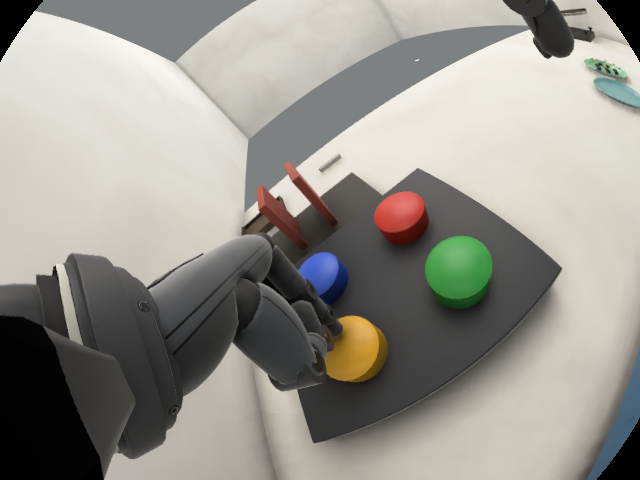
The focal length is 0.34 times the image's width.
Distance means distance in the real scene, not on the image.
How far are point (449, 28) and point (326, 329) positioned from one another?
2289mm

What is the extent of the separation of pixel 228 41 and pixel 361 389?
2.316 m

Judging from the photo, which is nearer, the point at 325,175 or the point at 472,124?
the point at 472,124

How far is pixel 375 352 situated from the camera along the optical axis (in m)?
0.146

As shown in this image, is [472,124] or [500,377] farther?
[472,124]

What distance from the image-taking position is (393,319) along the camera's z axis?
0.176 m

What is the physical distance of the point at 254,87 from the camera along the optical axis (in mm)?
1590

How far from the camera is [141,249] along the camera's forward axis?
0.225 metres

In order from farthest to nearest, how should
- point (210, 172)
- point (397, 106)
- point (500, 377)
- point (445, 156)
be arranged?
point (210, 172) > point (397, 106) > point (445, 156) > point (500, 377)

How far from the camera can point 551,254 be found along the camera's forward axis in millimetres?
131

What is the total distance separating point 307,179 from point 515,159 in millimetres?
438

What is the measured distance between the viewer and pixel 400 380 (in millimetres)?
139

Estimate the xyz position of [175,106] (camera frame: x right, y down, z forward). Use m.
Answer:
(-0.594, -0.549, 0.653)

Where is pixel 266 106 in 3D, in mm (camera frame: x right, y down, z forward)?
(-490, -1223, 1727)

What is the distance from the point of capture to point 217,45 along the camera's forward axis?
1243 mm

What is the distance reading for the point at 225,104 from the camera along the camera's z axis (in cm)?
159.9

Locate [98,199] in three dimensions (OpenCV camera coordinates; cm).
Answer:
(-29.6, -5.4, 18.5)

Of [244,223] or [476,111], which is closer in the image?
[476,111]

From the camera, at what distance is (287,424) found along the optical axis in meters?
0.190

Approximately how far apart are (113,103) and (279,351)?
62.9 cm

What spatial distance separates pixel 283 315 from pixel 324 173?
443 millimetres

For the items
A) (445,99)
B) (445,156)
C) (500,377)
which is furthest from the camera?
(445,99)

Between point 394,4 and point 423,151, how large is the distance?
2337 mm
